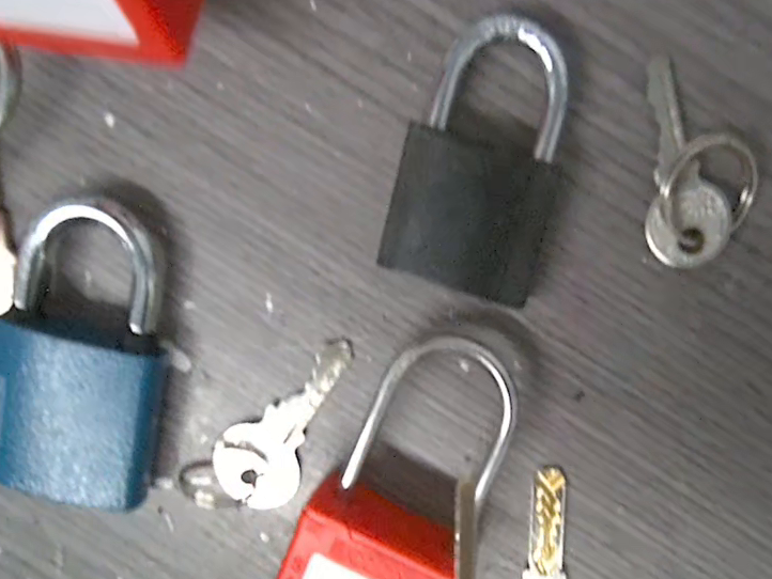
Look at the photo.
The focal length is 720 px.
1. When the black padlock at (471, 205) is pulled away from the blue padlock at (72, 382), which side of the black padlock at (471, 205) goes last, right or left? Answer in JSON.
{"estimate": "left"}
2. If this photo were turned upside down, which would then appear higher in it: the blue padlock at (72, 382) or the black padlock at (471, 205)? Answer in JSON.
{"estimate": "the blue padlock"}
3. Sweeping your eyes across the image from left to right, which do you reach first, the black padlock at (471, 205) or the blue padlock at (72, 382)? Answer in JSON.
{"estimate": "the blue padlock"}
